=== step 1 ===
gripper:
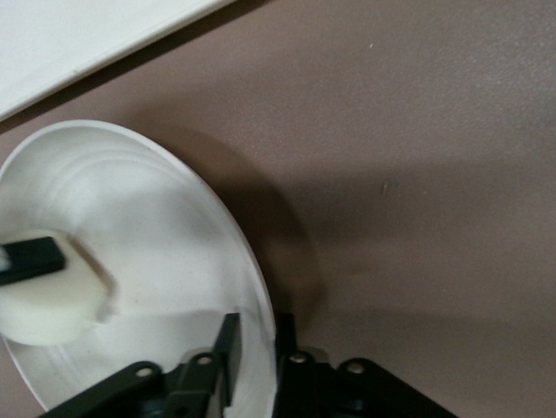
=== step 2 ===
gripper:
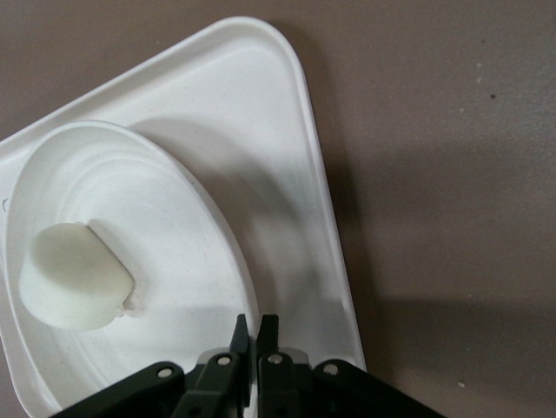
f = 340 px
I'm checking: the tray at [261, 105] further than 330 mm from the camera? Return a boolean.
false
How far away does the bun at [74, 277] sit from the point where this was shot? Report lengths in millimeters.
177 mm
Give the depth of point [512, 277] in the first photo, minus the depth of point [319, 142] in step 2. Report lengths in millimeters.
-28 mm
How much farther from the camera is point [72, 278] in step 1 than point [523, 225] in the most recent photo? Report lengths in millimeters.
62 mm
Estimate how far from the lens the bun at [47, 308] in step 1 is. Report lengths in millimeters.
165 mm
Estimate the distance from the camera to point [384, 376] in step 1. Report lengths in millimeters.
105 mm
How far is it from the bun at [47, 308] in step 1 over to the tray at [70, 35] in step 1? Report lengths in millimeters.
137 mm
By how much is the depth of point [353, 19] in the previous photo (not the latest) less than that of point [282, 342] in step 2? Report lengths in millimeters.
48 mm
